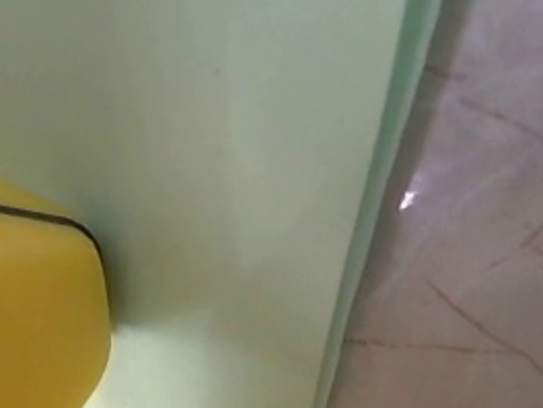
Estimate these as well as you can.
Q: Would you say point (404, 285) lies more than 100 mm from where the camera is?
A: no
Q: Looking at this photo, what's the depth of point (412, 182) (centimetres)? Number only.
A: 5.9
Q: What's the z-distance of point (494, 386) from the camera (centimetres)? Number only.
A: 6.2
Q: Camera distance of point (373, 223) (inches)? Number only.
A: 2.5
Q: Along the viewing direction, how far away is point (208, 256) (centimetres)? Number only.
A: 7.2
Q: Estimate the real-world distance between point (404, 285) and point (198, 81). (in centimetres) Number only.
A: 2.3
